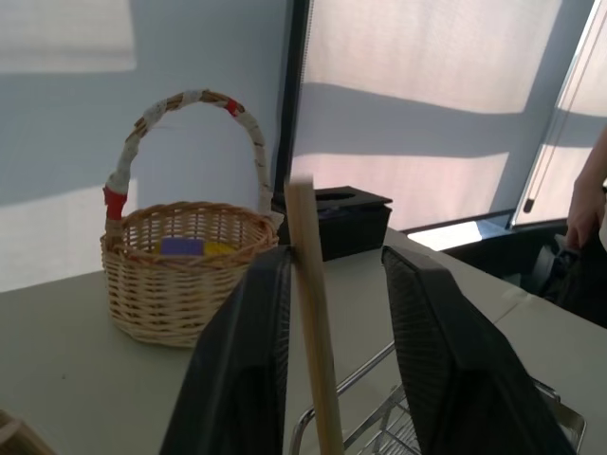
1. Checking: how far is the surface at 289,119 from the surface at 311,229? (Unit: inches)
32.0 in.
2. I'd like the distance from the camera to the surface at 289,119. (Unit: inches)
34.6 in.
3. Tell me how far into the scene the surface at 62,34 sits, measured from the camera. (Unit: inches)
20.8 in.
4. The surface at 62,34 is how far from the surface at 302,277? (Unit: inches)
24.2 in.
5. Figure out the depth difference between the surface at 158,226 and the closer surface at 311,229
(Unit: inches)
16.0 in.
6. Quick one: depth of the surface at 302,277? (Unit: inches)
4.5 in.
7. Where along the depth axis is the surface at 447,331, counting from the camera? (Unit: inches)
2.5 in.
